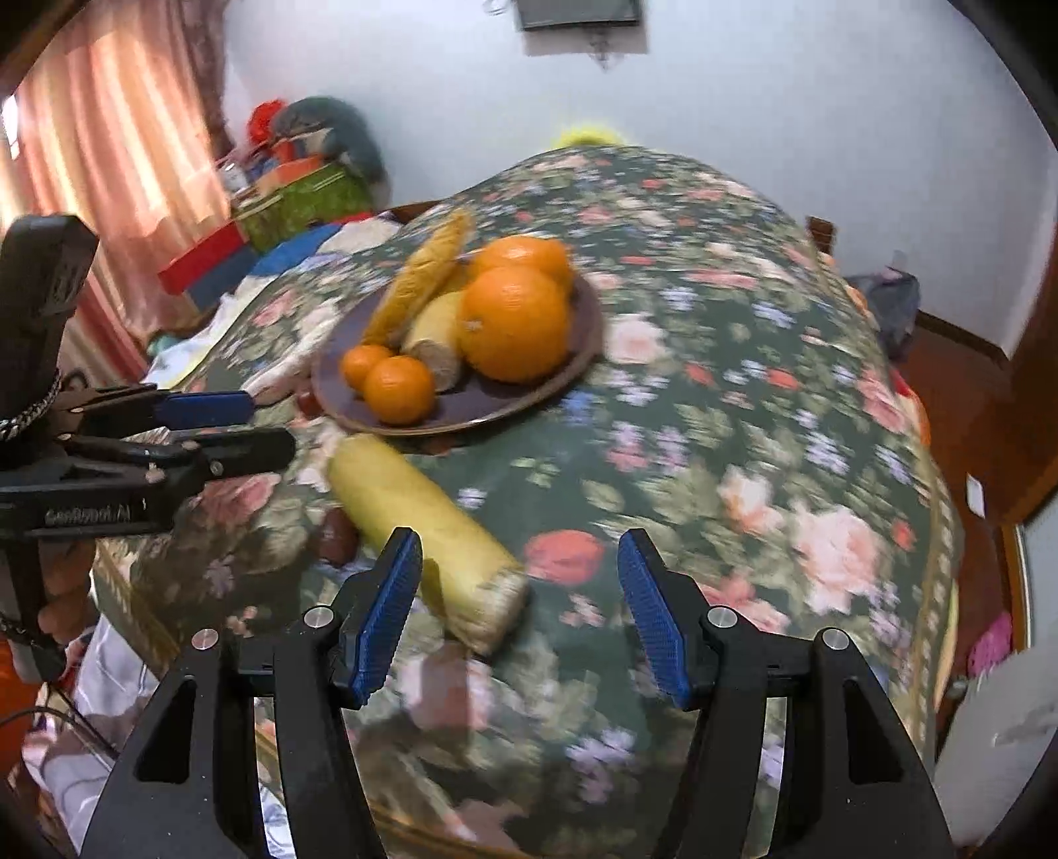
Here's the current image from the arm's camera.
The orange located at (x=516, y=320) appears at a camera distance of 18.8 cm.
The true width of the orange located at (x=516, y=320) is 5.7 cm.
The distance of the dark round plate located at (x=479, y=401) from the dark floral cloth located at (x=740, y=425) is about 14.1 cm.
